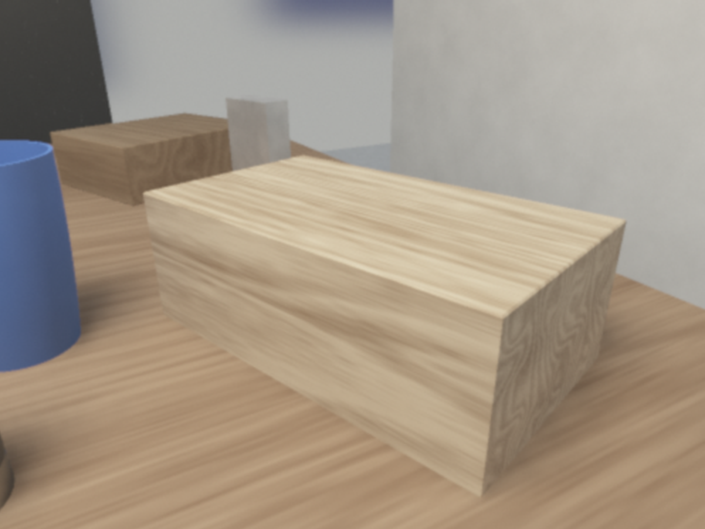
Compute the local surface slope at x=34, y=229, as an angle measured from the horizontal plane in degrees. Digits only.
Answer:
87
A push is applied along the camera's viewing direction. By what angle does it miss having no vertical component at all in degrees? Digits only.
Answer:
24
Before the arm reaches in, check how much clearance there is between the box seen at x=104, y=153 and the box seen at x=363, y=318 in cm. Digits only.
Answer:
22.8
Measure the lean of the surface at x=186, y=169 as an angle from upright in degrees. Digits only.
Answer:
0
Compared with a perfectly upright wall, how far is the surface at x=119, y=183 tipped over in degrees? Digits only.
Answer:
0
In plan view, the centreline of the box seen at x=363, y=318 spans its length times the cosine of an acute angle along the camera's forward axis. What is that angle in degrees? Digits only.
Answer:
49
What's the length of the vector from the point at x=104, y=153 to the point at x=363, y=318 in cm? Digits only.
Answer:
44.1
